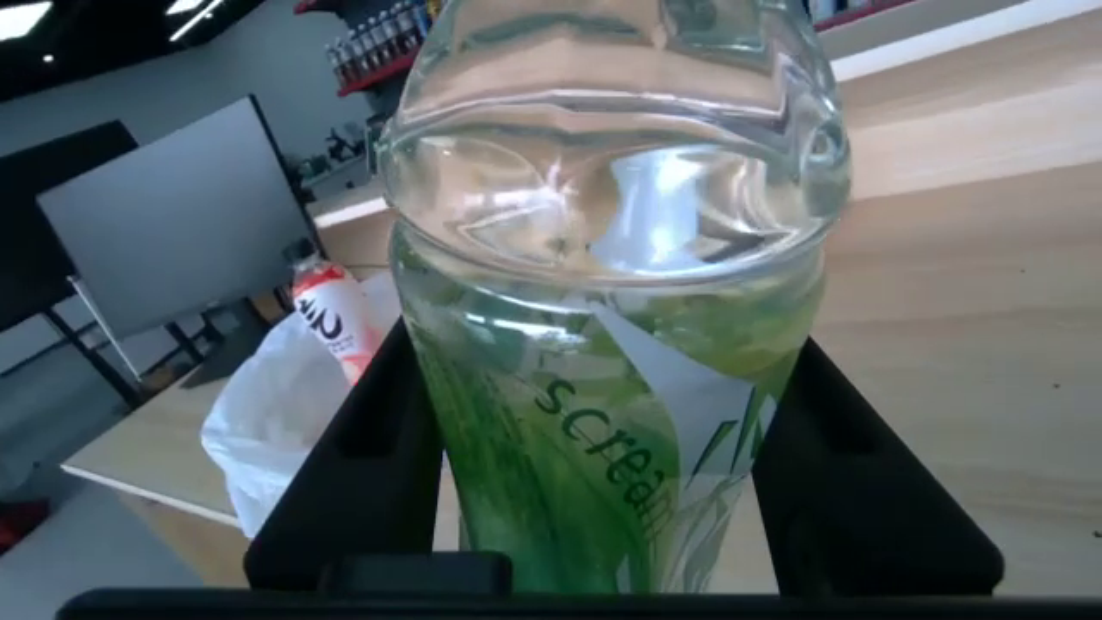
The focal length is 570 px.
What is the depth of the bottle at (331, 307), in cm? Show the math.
Real size ~ 6.2 cm
Endpoints: (308, 325), (359, 286)
Apparent size = sqrt((359 - 308)**2 + (325 - 286)**2) = 64 px
Depth = focal length * real size / apparent size = 570 * 6.2 / 64 = 55.2 cm
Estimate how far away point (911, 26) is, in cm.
43.2
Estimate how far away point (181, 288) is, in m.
0.949
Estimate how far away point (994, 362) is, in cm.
36.5
